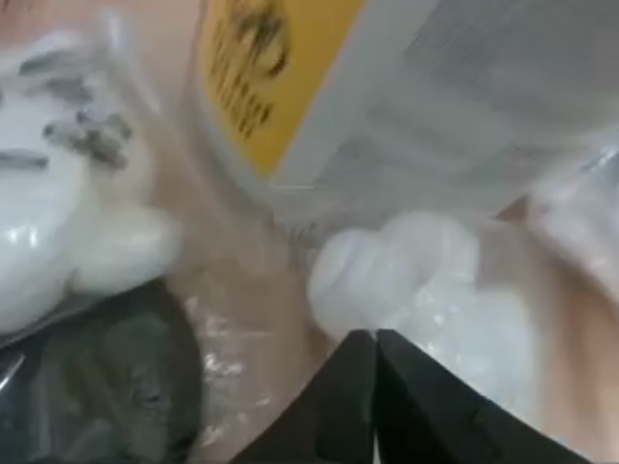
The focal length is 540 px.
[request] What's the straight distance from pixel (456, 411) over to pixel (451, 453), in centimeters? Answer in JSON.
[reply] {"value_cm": 1.0}
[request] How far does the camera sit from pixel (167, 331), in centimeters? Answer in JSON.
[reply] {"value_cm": 12.9}
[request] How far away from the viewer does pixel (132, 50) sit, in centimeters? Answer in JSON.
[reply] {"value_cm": 17.1}
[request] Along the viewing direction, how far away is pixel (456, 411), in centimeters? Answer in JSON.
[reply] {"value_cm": 6.9}
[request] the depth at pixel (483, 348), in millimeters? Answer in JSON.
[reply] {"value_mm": 132}
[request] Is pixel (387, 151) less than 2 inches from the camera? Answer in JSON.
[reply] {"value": false}
